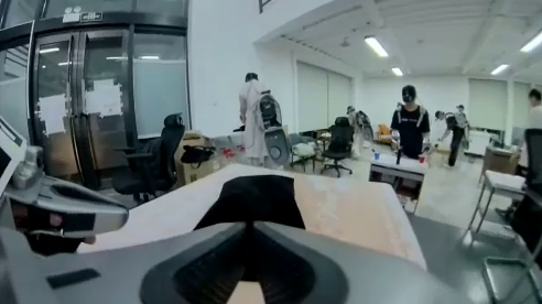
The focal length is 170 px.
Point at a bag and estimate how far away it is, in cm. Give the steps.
Position in the image: (195, 154)
Endpoints: (182, 155), (210, 157)
Apparent size = √((210 - 182)² + (157 - 155)²) = 28 px
True size ≈ 33.8 cm
Depth = focal length · true size / apparent size = 170 · 33.8 / 28 = 205.2 cm
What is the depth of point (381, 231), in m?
0.29
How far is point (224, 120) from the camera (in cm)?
276.2
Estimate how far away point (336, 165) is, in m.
3.19
